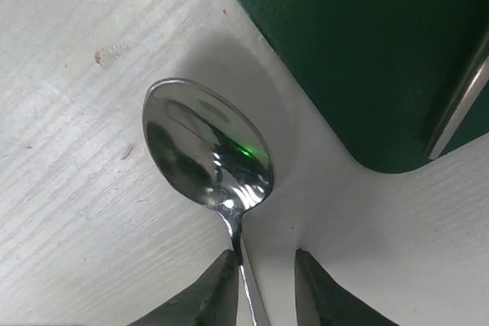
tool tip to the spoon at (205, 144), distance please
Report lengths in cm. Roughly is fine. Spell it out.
Five centimetres.
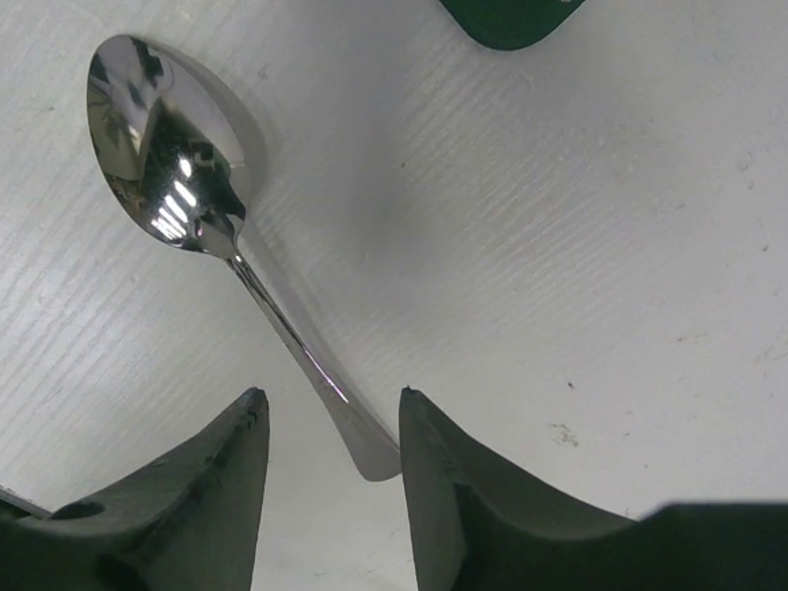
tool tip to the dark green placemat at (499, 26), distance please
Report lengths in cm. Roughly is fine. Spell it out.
Ten centimetres.
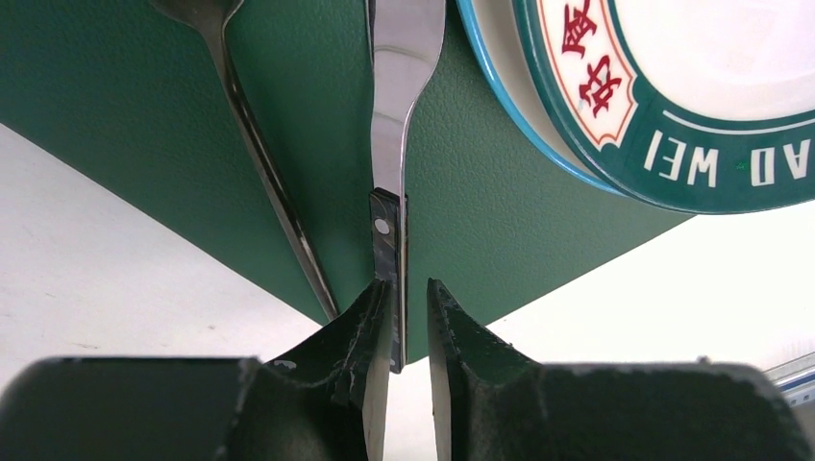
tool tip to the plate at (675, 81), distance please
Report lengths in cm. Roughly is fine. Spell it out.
Eleven centimetres.
